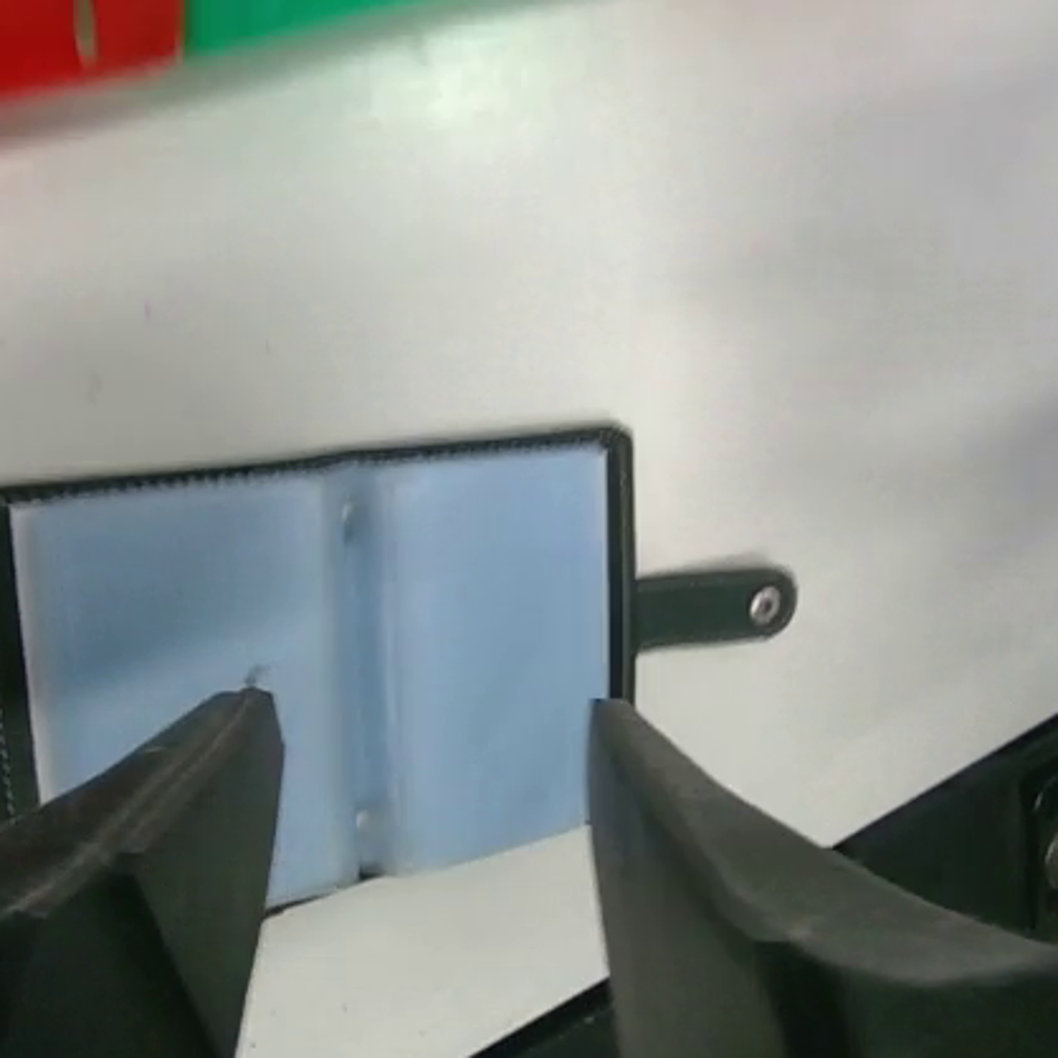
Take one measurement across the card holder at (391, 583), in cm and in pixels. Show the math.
Actual size ≈ 9.9 cm
Edges: (363, 452), (407, 872)
Size in pixels = sqrt((407 - 363)^2 + (872 - 452)^2) = 422 px
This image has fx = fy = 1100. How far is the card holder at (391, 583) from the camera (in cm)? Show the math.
Distance from the camera = focal length * actual size / size in pixels = 1100 * 9.9 / 422 = 25.8 cm
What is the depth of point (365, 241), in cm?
23.3
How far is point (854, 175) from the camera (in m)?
0.304
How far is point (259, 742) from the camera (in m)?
0.136
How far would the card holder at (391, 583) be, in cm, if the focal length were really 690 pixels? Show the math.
Distance from the camera = focal length * actual size / size in pixels = 690 * 9.9 / 422 = 16.2 cm
